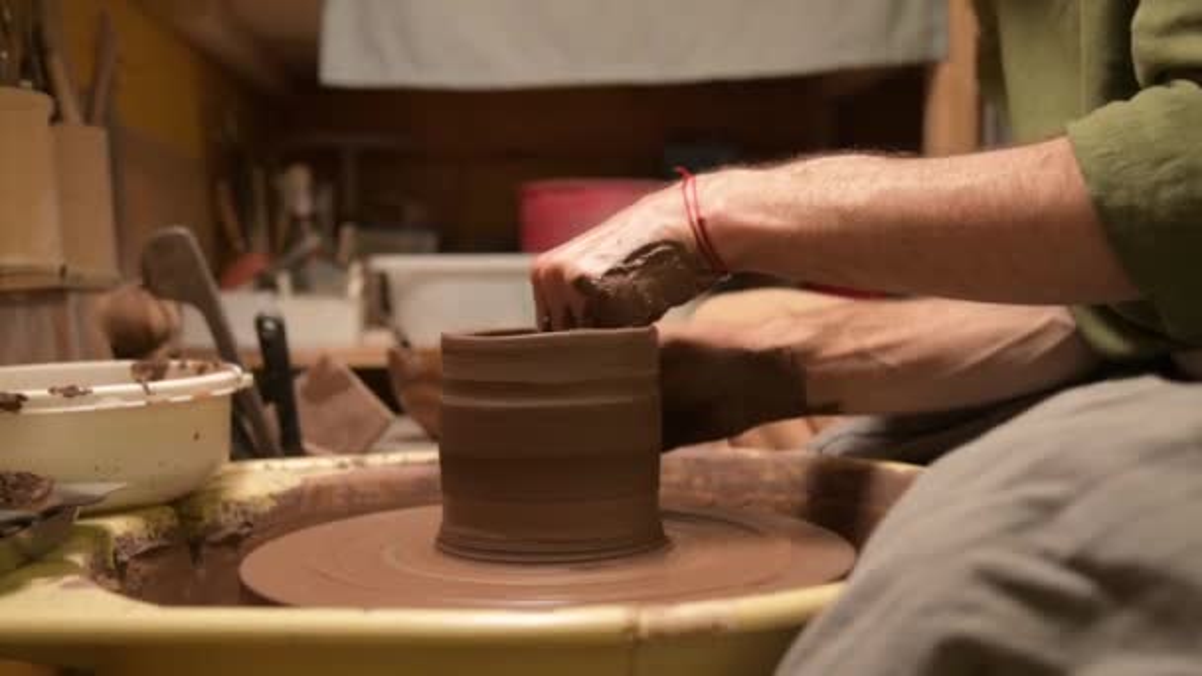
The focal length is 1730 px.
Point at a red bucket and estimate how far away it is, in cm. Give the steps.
Location: (574, 206)
Edge pixels: (522, 224), (661, 182)
Size in pixels = sqrt((661 - 522)^2 + (224 - 182)^2) = 145 px
Physical size ≈ 16.4 cm
Depth = focal length * physical size / size in pixels = 1730 * 16.4 / 145 = 195.7 cm
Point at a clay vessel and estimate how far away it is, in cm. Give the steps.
Location: (550, 445)
Edge pixels: (526, 560), (574, 331)
Size in pixels = sqrt((574 - 526)^2 + (560 - 331)^2) = 234 px
Physical size ≈ 13.2 cm
Depth = focal length * physical size / size in pixels = 1730 * 13.2 / 234 = 97.6 cm
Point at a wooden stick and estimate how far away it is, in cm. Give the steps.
Location: (103, 72)
Edge pixels: (97, 123), (107, 10)
Size in pixels = sqrt((107 - 97)^2 + (123 - 10)^2) = 113 px
Physical size ≈ 9.9 cm
Depth = focal length * physical size / size in pixels = 1730 * 9.9 / 113 = 151.6 cm
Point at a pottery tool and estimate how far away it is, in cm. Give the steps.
Location: (200, 291)
Edge pixels: (161, 230), (275, 455)
Size in pixels = sqrt((275 - 161)^2 + (455 - 230)^2) = 252 px
Physical size ≈ 18.0 cm
Depth = focal length * physical size / size in pixels = 1730 * 18.0 / 252 = 123.6 cm
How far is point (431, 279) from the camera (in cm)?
191.4
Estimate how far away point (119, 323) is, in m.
1.27
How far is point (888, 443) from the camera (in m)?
1.22
